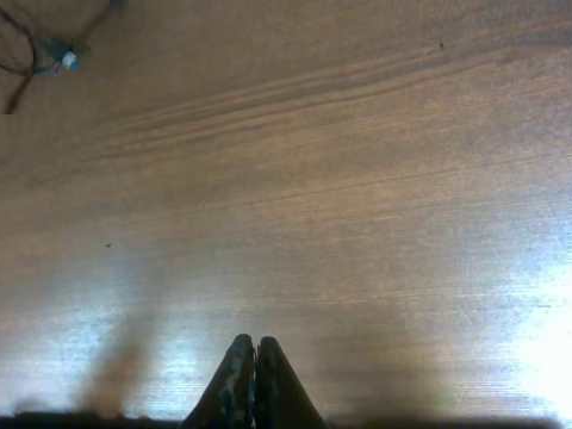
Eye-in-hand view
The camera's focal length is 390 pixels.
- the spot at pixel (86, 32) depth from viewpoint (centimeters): 37.4
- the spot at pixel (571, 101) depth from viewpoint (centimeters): 29.0
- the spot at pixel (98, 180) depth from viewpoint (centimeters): 40.8
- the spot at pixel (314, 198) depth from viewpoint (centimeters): 35.3
